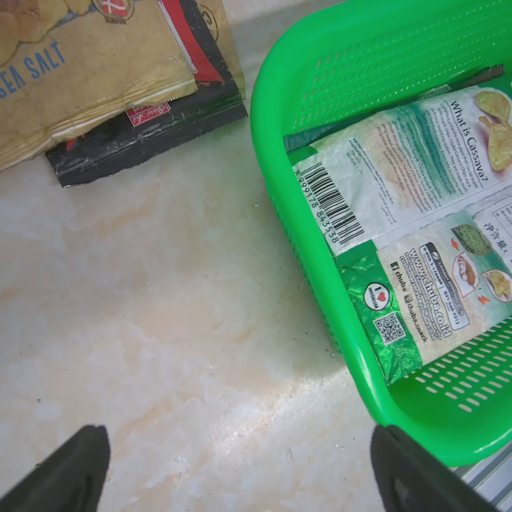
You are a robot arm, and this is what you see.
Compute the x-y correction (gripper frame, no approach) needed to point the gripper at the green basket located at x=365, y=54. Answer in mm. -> right: 87 mm, up: 122 mm
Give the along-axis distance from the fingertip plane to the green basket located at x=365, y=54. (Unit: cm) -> 16.4 cm
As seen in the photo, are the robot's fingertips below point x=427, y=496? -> no
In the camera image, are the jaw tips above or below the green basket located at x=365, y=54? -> below
